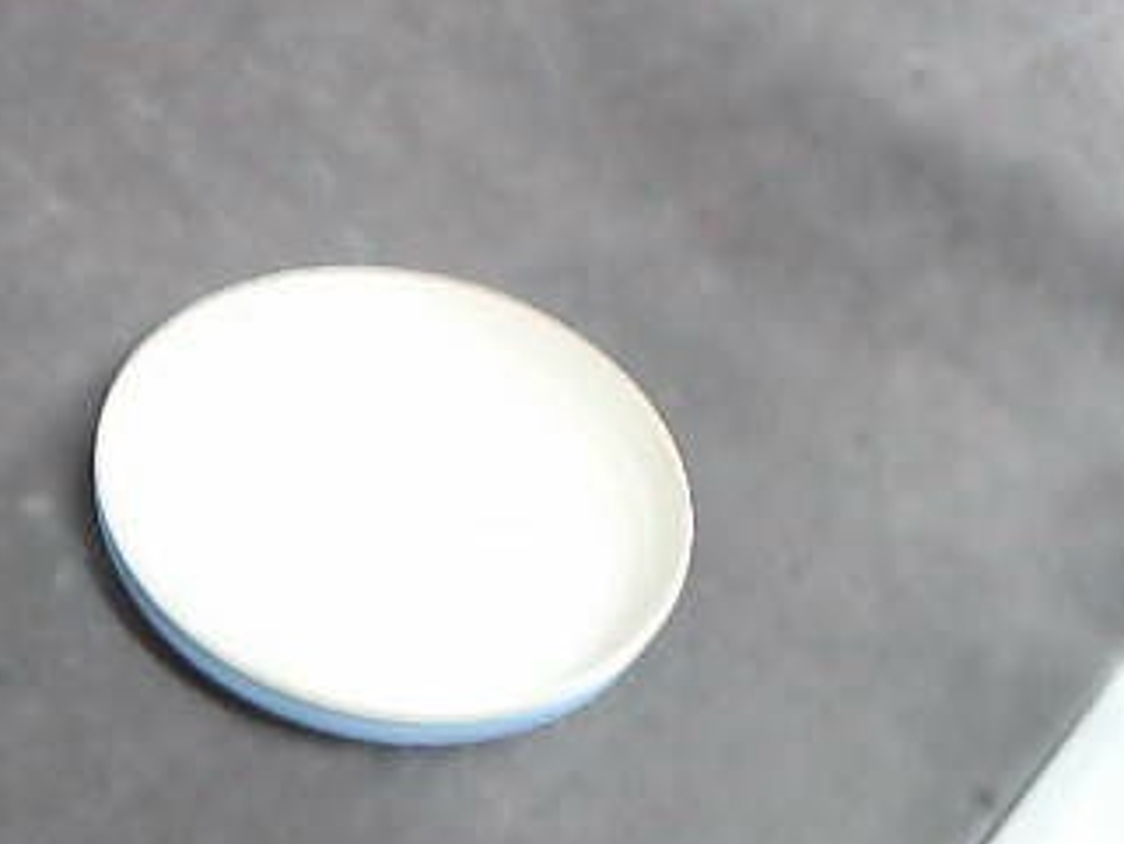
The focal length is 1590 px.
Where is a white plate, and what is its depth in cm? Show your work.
Position in the image: (390, 499)
Opposite edges: (96, 506), (691, 506)
Span in the image = 691 - 96 = 595 px
Actual span ≈ 20.8 cm
Distance = focal length · actual span / span in the image = 1590 · 20.8 / 595 = 55.6 cm
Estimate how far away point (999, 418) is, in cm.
66.0
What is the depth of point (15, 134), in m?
0.642
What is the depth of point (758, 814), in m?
0.525
